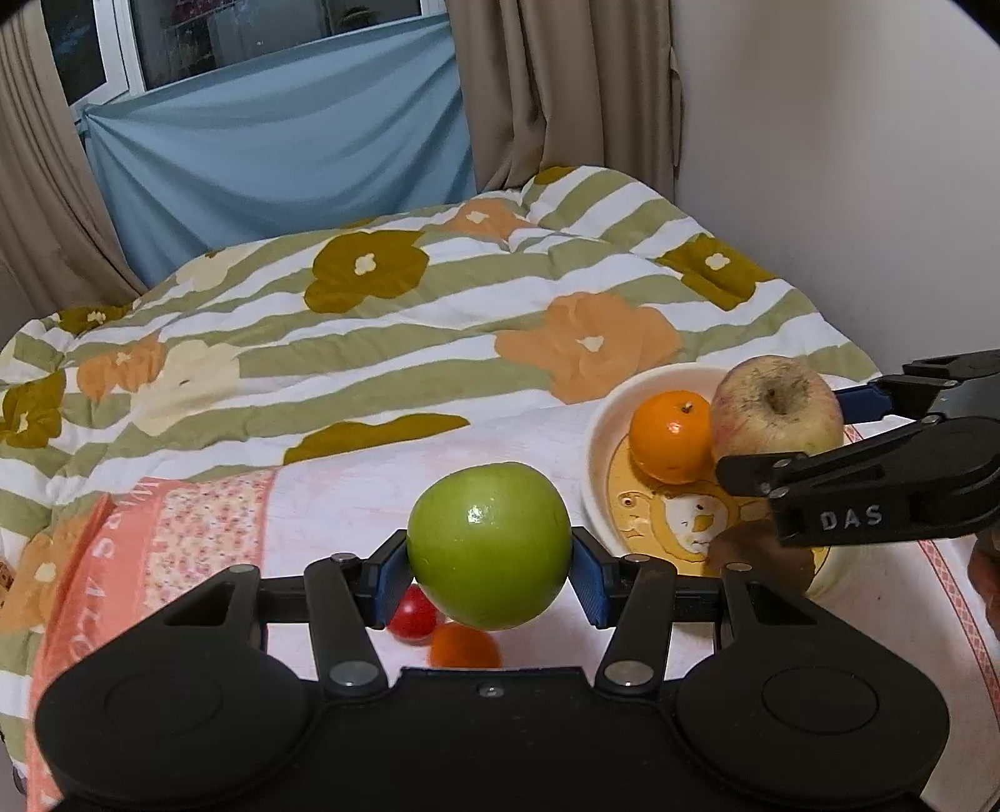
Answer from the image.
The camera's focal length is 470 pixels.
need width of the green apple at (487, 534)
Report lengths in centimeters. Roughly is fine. It measures about 5 cm.
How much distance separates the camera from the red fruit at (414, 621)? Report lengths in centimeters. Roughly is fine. The camera is 22 cm from the red fruit at (414, 621).
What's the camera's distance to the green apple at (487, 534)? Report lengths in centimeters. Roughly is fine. It's about 12 cm away.
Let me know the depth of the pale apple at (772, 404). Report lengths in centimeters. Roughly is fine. Depth: 19 cm.
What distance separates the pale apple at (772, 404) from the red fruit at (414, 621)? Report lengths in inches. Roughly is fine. Roughly 8 in.
